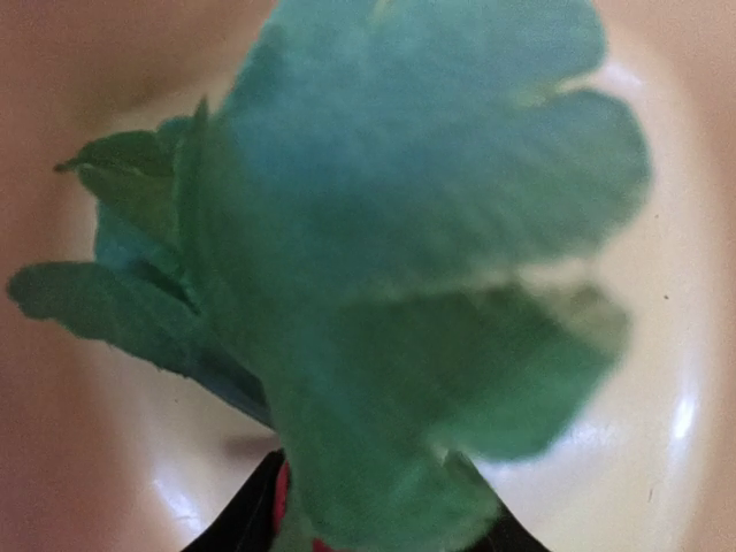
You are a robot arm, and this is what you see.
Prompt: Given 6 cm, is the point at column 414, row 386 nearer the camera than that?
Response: no

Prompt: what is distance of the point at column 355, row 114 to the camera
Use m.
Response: 0.090

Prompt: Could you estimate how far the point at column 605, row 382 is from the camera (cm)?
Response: 9.6

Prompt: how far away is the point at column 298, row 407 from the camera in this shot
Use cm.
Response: 9.2

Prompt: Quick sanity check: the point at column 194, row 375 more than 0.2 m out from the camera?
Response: no

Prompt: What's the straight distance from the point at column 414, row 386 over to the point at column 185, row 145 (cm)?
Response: 8.5

